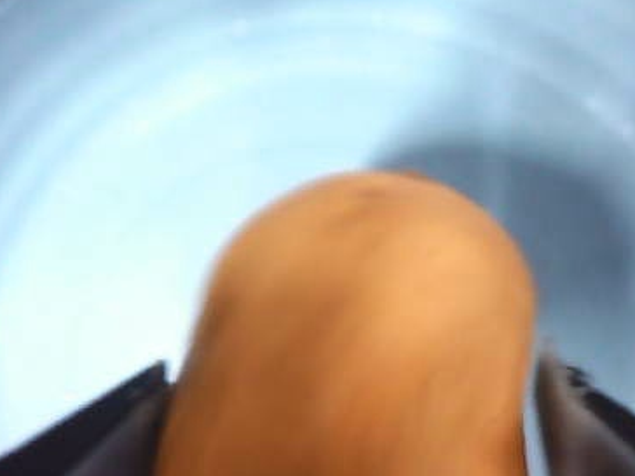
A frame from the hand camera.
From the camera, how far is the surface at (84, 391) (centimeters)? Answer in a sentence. From the lens, the surface at (84, 391) is about 17.5 cm away.
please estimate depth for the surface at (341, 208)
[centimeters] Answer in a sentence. The distance between the lens and the surface at (341, 208) is 11.4 cm.
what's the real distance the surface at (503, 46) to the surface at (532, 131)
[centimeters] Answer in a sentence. The straight-line distance between the surface at (503, 46) and the surface at (532, 131) is 1.7 cm.
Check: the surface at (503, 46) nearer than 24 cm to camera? Yes
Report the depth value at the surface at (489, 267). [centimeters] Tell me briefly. The surface at (489, 267) sits 11.2 cm from the camera.
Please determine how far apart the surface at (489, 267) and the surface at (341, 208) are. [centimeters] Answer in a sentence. Measured point to point, the surface at (489, 267) and the surface at (341, 208) are 2.3 cm apart.
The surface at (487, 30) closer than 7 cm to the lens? No
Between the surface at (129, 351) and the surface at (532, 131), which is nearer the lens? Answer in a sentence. Measured from the camera, the closer of the surface at (532, 131) and the surface at (129, 351) is the surface at (532, 131).
